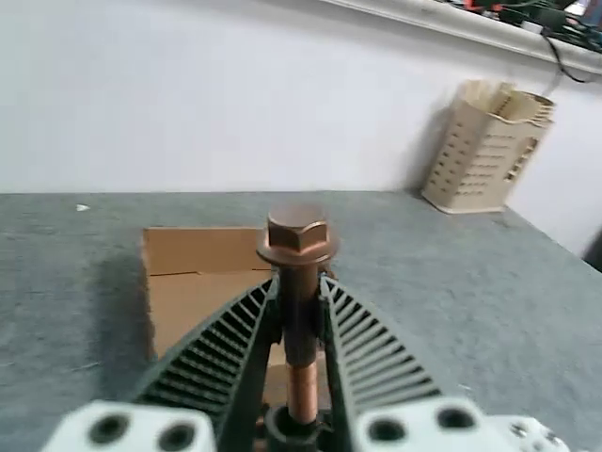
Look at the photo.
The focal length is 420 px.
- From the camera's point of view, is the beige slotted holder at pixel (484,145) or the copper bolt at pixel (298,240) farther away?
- the beige slotted holder
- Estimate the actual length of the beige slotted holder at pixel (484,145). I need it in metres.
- 0.219 m
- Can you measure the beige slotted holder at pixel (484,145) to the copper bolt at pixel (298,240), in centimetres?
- 60.7 cm
